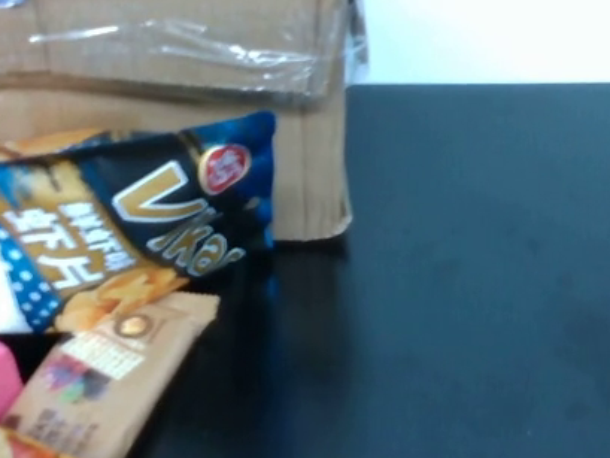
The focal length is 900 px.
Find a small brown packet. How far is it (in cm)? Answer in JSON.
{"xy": [88, 402], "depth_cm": 38.9}
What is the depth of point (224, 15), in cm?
39.4
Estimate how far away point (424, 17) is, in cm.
66.6
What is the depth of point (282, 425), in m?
0.406
